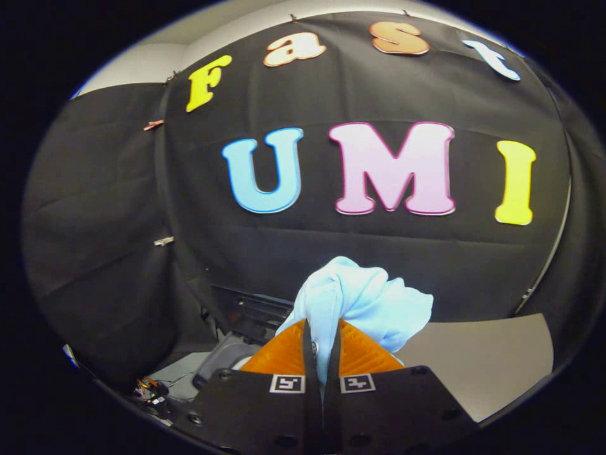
From where the picture was taken, the washing machine at (x=224, y=360) is about 47.5 centimeters away.
The distance between the lens and pixel (x=423, y=101) is 40.1 centimeters.
The front-to-back separation from pixel (x=459, y=198) back to pixel (x=149, y=260) is 36.7 centimeters.
Checking pixel (x=269, y=239) against pixel (x=194, y=277), the farther from the camera turns out to be pixel (x=194, y=277).
Comparing pixel (x=375, y=251) with pixel (x=159, y=185), the object at greater depth is pixel (x=159, y=185).
The direct distance between pixel (x=194, y=277) and the washing machine at (x=224, y=360) works out to 64.2 centimeters.
